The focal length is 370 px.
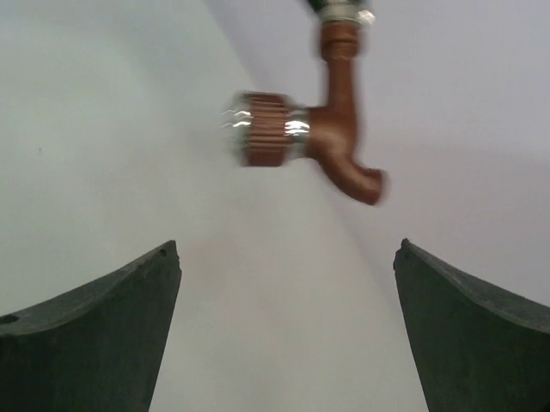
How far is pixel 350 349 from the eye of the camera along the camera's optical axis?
0.570 meters

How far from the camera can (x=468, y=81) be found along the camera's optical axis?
2.017 ft

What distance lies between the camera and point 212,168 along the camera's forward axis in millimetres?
518

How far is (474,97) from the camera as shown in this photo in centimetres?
61.8

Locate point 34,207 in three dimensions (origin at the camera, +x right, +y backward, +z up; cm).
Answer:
(-20.2, -31.9, -0.1)

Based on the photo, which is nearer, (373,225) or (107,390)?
(107,390)

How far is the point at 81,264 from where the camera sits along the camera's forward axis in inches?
12.82

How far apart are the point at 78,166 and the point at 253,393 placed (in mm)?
295

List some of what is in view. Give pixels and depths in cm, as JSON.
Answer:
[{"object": "short spout", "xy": [364, 183], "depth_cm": 18.2}, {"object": "round knob", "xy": [266, 129], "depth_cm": 17.3}]

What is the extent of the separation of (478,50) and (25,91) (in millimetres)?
640

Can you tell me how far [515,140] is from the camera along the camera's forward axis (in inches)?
23.99

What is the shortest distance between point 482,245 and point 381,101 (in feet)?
1.091

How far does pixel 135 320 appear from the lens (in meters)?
0.106

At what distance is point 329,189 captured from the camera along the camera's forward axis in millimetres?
774

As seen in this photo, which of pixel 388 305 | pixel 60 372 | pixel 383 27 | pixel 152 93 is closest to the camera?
pixel 60 372

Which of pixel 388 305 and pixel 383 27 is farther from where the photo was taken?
pixel 388 305

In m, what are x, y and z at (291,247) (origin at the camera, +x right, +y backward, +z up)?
(0.027, -0.573, -0.064)

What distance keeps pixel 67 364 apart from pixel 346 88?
0.554 feet
